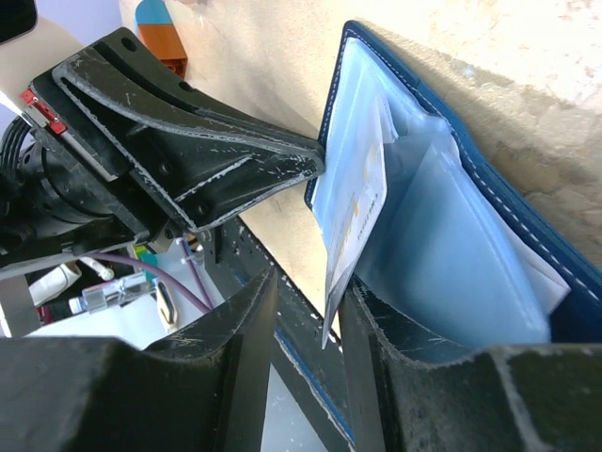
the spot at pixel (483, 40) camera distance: 11 cm
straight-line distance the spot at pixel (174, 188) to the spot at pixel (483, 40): 15 cm
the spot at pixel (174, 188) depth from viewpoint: 19 cm
